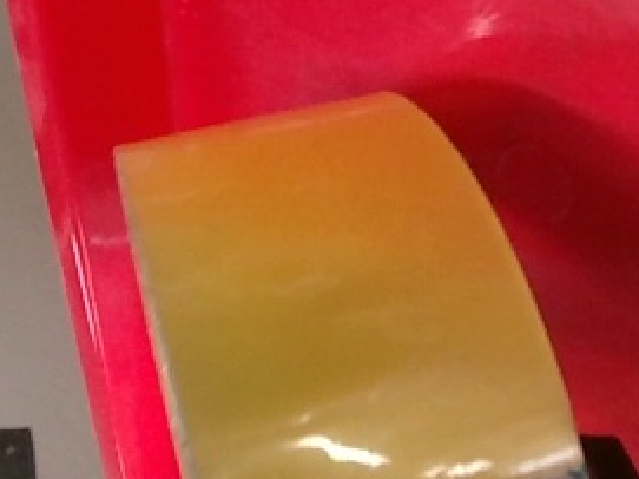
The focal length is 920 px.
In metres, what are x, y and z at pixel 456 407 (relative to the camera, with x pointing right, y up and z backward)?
(0.018, -0.022, -0.124)

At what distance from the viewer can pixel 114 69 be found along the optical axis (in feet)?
0.760

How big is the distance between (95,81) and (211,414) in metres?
0.134

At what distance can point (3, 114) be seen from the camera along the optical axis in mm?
324

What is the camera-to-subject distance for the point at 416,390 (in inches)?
4.85

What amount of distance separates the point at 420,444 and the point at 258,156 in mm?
50

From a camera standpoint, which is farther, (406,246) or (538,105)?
(538,105)

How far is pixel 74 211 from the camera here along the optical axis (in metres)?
0.249

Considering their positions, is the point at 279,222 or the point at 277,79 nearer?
the point at 279,222

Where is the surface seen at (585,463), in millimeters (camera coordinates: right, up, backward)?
(40, -33, -138)

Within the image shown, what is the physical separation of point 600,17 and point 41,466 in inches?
15.80

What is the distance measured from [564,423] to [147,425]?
0.202 meters

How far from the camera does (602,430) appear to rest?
192 mm

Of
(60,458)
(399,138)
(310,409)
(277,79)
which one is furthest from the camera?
(60,458)

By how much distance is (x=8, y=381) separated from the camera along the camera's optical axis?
450mm

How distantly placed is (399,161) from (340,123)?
15 mm

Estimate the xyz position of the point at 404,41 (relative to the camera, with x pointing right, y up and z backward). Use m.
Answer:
(0.017, 0.039, -0.178)

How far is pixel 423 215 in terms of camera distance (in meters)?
0.134

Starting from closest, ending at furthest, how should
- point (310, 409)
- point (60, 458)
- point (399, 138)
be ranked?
point (310, 409)
point (399, 138)
point (60, 458)

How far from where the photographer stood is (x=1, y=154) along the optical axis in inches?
13.40

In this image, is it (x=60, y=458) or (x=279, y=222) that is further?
(x=60, y=458)

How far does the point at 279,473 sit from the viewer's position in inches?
4.72

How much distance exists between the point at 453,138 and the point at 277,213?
0.061 metres
